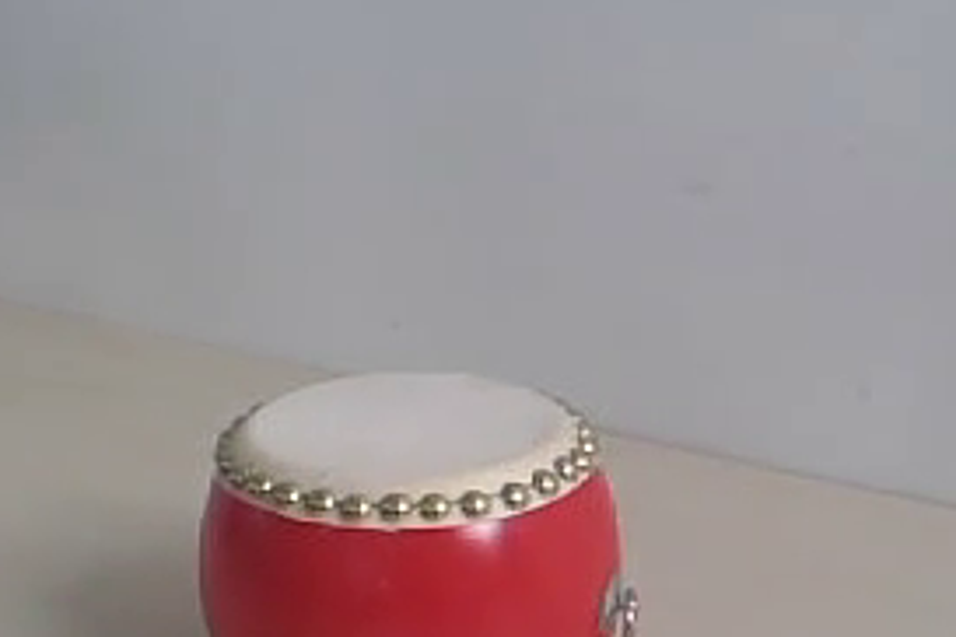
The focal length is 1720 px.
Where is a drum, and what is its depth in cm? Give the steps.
Position in the image: (414, 600)
Edge pixels: (201, 581), (621, 581)
Span in pixels = 621 - 201 = 420 px
Physical span: about 13.5 cm
Distance from the camera = focal length * physical span / span in pixels = 1720 * 13.5 / 420 = 55.3 cm
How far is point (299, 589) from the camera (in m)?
0.527
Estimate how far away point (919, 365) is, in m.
0.716
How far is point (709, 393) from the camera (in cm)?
79.2
